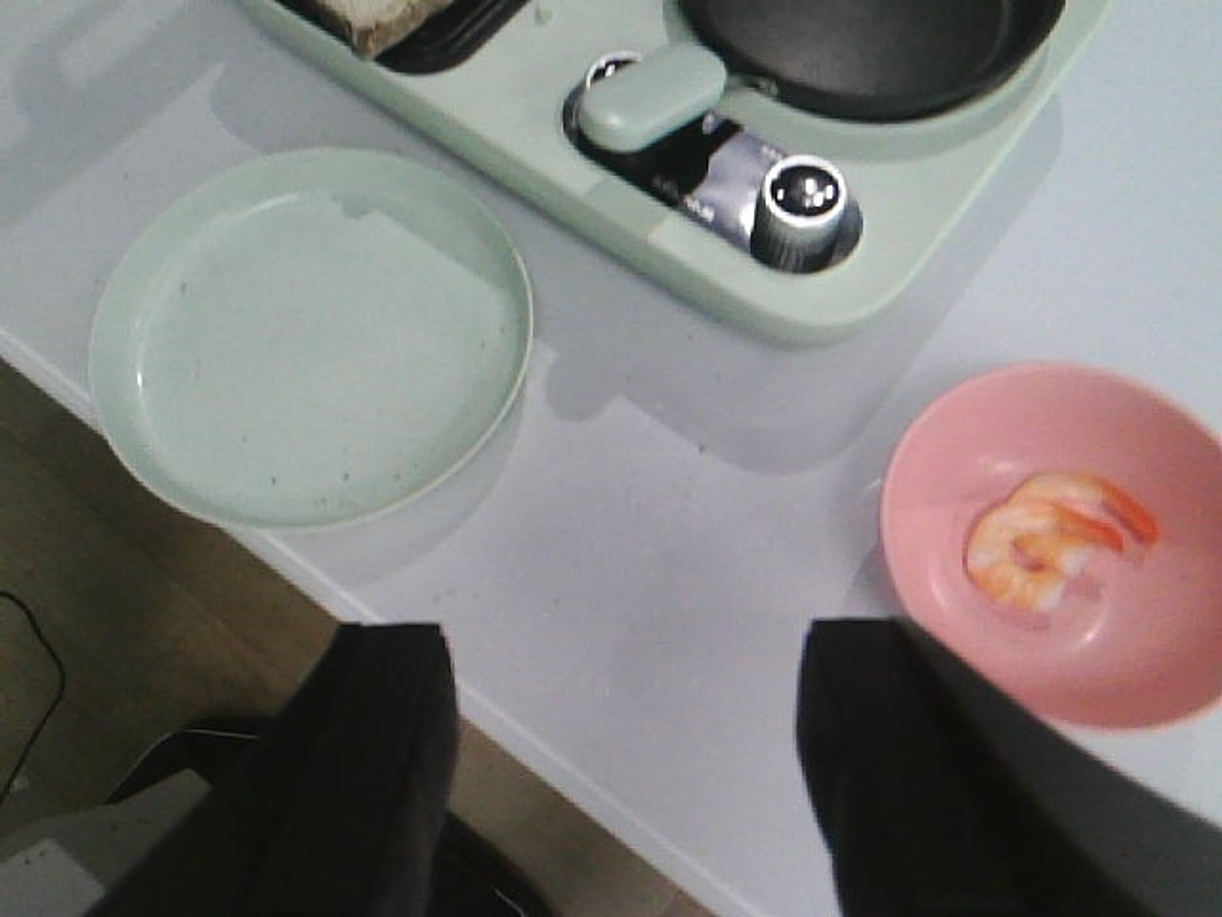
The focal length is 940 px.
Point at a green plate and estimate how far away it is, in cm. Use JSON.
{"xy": [312, 344], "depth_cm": 41.6}
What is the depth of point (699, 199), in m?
0.38
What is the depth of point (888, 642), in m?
0.11
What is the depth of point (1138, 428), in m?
0.35
